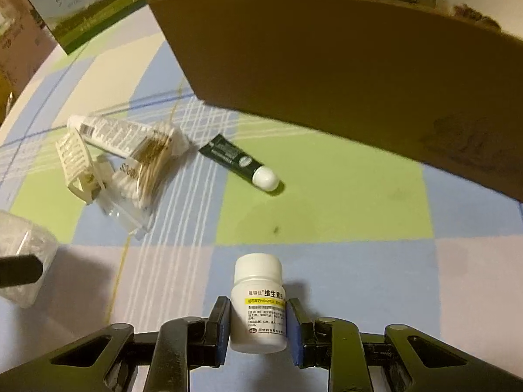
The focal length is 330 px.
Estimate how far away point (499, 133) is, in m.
0.14
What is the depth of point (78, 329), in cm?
21.5
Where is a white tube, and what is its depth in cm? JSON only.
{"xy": [106, 130], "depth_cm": 30.0}
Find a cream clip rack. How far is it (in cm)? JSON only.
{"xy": [77, 164], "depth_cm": 24.0}
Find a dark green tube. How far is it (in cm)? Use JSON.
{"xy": [241, 161], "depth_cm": 23.3}
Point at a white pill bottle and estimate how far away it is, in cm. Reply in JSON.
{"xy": [259, 303], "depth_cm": 12.9}
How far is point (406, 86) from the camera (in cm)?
15.9
